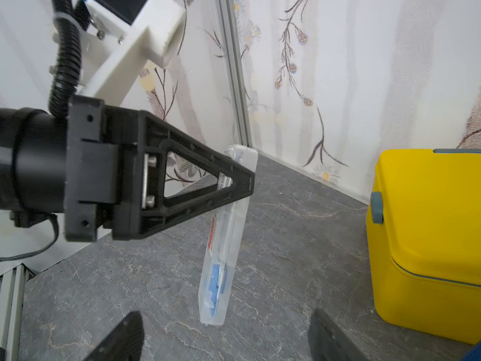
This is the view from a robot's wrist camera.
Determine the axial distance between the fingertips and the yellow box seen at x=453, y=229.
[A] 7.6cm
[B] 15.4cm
B
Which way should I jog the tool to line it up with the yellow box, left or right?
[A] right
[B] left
A
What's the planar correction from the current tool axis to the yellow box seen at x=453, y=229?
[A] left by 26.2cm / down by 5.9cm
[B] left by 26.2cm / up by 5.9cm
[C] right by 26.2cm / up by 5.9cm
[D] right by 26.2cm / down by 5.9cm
D
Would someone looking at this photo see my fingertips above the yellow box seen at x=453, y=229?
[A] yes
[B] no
B
